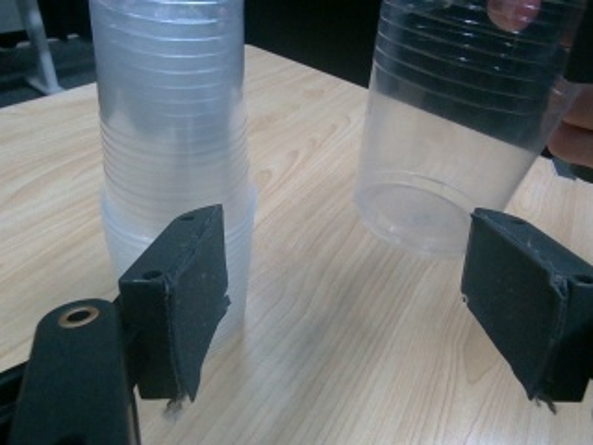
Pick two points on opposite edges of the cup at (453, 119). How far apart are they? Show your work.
True span ≈ 5.1 cm
Edge pixels: (368, 108), (549, 133)
Apparent span = √((549 - 368)² + (133 - 108)²) = 183 px
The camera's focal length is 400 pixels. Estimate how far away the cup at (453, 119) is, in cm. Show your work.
Depth = focal length · true span / apparent span = 400 · 5.1 / 183 = 11.1 cm
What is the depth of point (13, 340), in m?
0.218
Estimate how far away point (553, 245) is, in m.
0.079
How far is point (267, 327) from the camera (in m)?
0.250
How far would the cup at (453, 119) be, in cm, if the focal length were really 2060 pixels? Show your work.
Depth = focal length · true span / apparent span = 2060 · 5.1 / 183 = 57.4 cm
